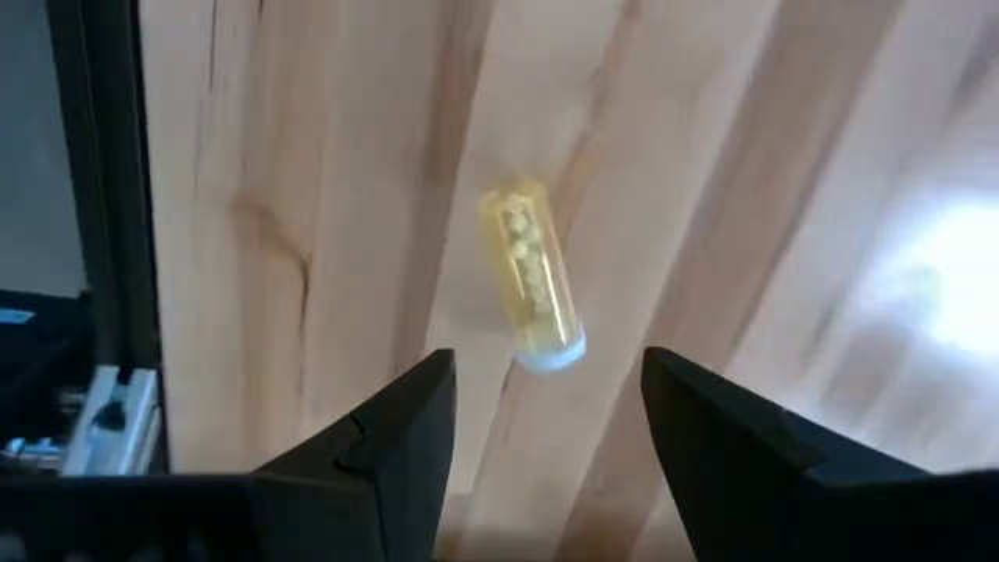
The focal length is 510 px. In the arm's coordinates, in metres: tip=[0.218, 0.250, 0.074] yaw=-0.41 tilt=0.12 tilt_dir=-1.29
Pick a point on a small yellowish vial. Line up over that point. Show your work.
Small yellowish vial: pixel (531, 277)
Going straight down, the gripper lands at: (522, 236)
Error right in the image ≈ 0.004 m
Error up in the image ≈ -0.016 m
Image right, in the arm's axes = (cos(yaw), sin(yaw)) = (cos(-0.41), sin(-0.41)) = (0.917, -0.399)
Image up, in the arm's axes = (-sin(yaw), cos(yaw)) = (0.399, 0.917)
Move = error right × image right + error up × image up = 0.004 × (0.917, -0.399) + (-0.016) × (0.399, 0.917) = (-0.003, -0.016) m
Goal = tip + move = (0.218, 0.250) + (-0.003, -0.016) = (0.215, 0.234) m
Length of the move = √((-0.003)² + (-0.016)²) = 0.016 m
Lined up already (within 0.02 m)? 0.016 < 0.02, so yes
